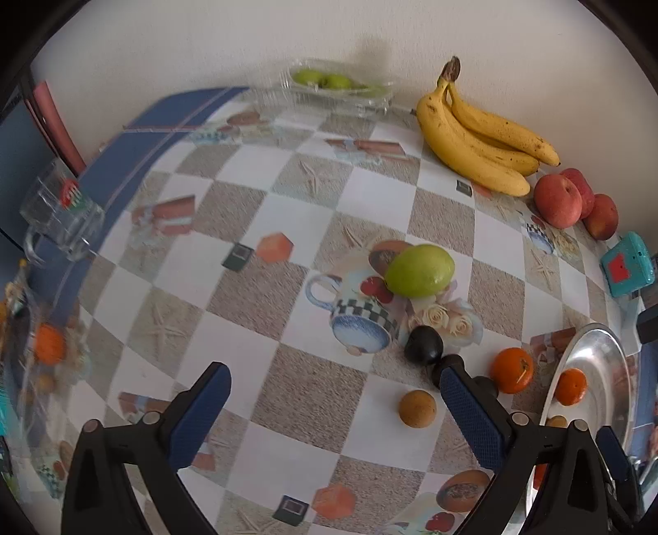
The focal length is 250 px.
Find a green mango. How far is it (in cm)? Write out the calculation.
Location: (421, 270)
Endpoints: (413, 246), (426, 296)
Size in the image = sqrt((426 - 413)^2 + (296 - 246)^2) = 52 px
Real size ≈ 3.6 cm
Depth = focal length * real size / size in the image = 250 * 3.6 / 52 = 17.3 cm
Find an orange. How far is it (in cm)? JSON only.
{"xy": [513, 366], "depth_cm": 14.5}
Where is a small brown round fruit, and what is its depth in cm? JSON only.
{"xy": [416, 409], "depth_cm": 14.2}
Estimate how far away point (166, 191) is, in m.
0.225
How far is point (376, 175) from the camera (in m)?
0.238
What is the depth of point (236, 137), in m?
0.261
